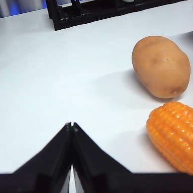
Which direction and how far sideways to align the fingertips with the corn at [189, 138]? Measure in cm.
9.7 cm right

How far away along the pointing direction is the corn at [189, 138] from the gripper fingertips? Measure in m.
roughly 0.043 m

